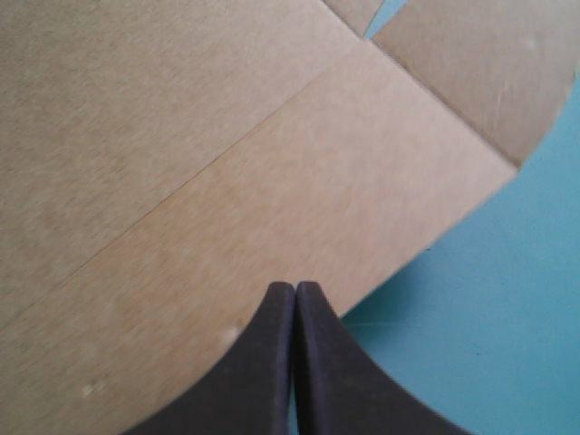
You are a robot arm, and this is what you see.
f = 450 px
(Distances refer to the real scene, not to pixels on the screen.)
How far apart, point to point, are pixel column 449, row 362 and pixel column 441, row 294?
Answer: ~1.5 inches
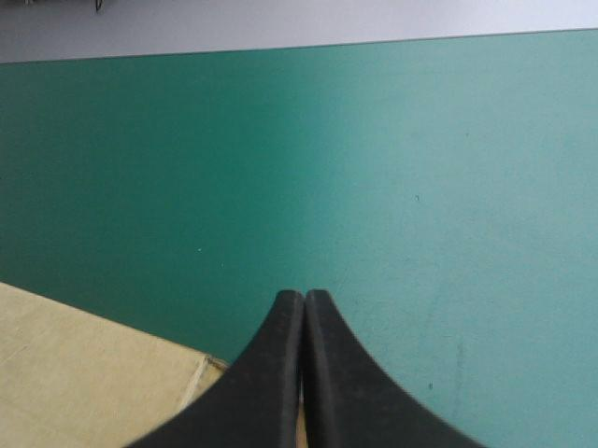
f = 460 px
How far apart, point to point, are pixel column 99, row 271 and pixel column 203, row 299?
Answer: ~5.2 inches
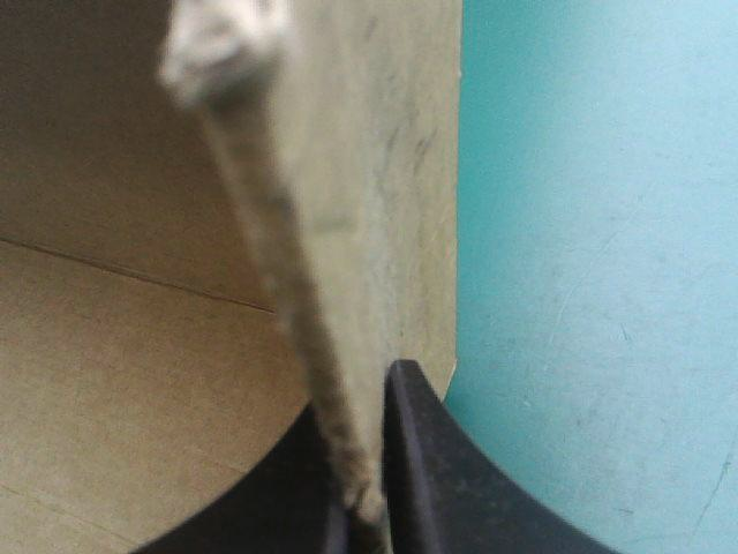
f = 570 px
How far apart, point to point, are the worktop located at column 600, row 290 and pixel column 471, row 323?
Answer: ~2.2 inches
